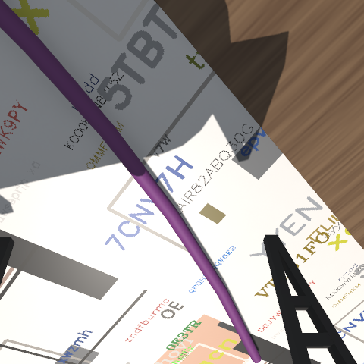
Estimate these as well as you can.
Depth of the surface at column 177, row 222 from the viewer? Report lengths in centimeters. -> approximately 15.1 centimeters
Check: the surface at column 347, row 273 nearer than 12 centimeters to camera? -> no
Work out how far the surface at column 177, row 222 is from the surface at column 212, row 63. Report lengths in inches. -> approximately 2.9 inches
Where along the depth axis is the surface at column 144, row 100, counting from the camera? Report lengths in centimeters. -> approximately 12.7 centimeters
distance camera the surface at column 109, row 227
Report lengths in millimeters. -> approximately 151 millimeters
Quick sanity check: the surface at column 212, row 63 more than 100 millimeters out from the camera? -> yes
